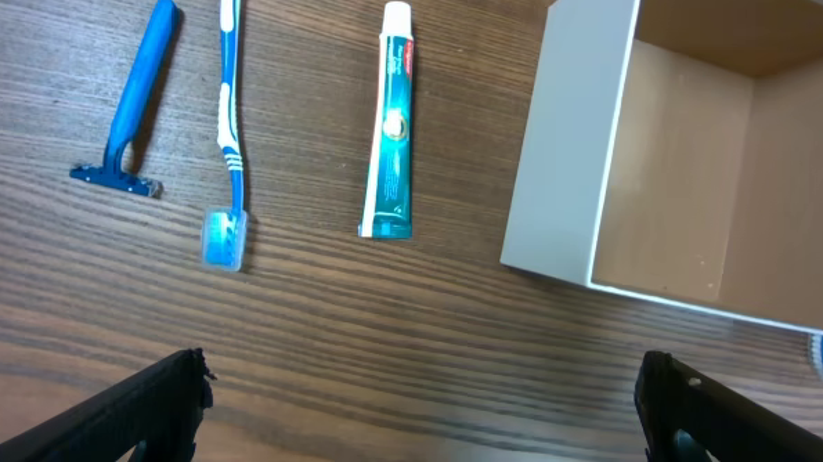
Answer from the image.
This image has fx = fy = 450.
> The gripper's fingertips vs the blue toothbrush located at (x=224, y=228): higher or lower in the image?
Lower.
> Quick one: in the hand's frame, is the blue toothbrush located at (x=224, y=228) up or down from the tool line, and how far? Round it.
0.05m down.
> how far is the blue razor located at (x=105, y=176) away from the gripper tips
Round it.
0.24m.
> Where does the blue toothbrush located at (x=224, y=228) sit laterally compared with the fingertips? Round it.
0.11m left.
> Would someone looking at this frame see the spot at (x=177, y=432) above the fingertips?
No.
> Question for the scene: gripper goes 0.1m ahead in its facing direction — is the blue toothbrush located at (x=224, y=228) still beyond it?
Yes.
